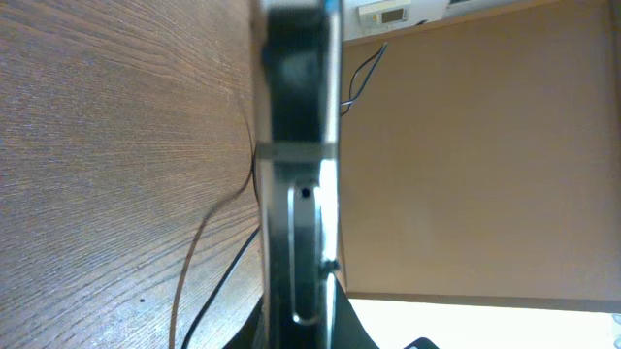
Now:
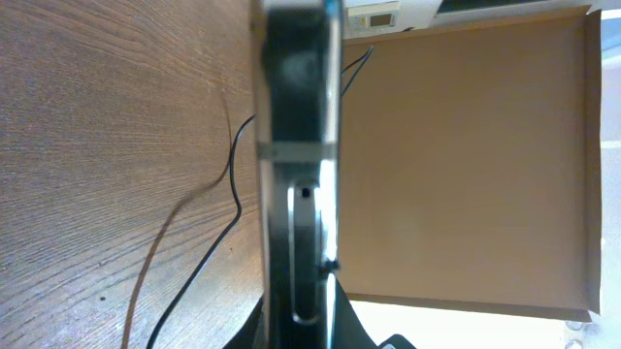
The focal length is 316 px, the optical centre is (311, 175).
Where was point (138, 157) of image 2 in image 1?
[166, 165]
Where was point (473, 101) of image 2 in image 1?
[493, 89]
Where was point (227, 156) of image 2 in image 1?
[250, 161]
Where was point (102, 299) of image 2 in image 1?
[141, 300]
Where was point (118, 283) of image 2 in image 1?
[155, 286]
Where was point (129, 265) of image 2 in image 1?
[164, 268]
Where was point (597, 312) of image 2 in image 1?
out of view
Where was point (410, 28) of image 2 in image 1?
[423, 21]
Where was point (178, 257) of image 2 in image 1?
[209, 260]
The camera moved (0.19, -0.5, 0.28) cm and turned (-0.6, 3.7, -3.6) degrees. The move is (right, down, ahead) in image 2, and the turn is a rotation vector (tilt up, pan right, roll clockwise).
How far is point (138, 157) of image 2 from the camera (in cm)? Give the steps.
Same point in image 1: (166, 165)
Lens distortion: small
Without the rotation = (166, 165) rotated by (0.6, -3.7, 3.6) degrees = (141, 151)
Disparity in y = 151 - 157 = -6 px, too small to triangulate
Depth ≈ 24.0 cm
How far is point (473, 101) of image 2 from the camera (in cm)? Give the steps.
Same point in image 1: (493, 89)
Lens distortion: small
Without the rotation = (493, 89) rotated by (0.6, -3.7, 3.6) degrees = (472, 99)
Disparity in y = 99 - 101 = -2 px, too small to triangulate
Depth ≈ 84.2 cm
